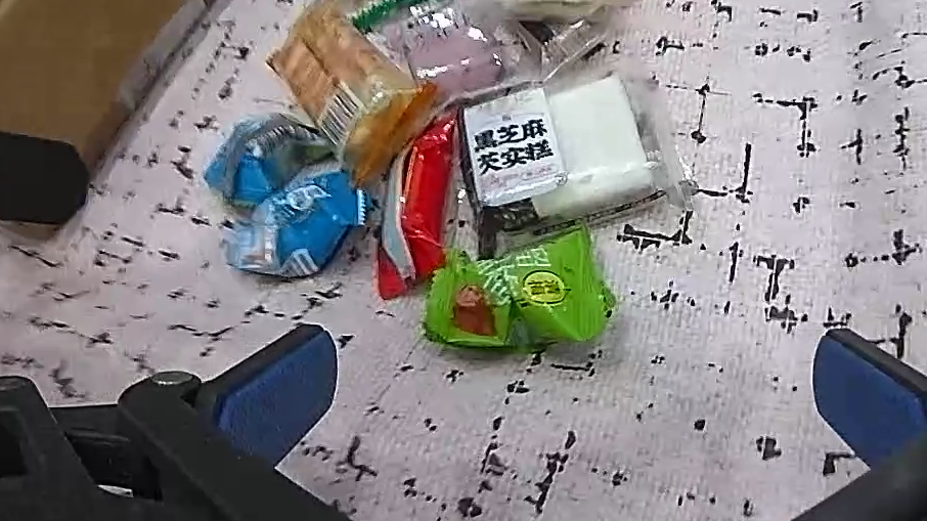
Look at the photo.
If the box @ <48, 2> swapped spots with whatever lies at the centre of the frame, would the centre item head right or left? Format: JSON
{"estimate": "left"}
Using screen coordinates where y increases downward, is the dy needed to move a cursor from the red packet @ <417, 182> to the green sweet wrapper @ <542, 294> positive or negative? Format: JSON
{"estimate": "positive"}
